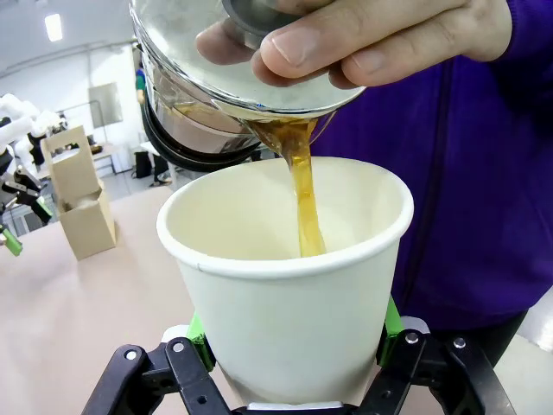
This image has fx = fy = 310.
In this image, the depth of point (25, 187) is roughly 37.9 centimeters.
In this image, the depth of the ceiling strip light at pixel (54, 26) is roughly 303.9 centimeters.
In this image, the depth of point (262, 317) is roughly 7.4 centimeters.
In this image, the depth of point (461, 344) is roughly 8.5 centimeters.
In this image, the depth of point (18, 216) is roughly 152.0 centimeters.
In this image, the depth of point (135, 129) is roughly 584.8 centimeters.
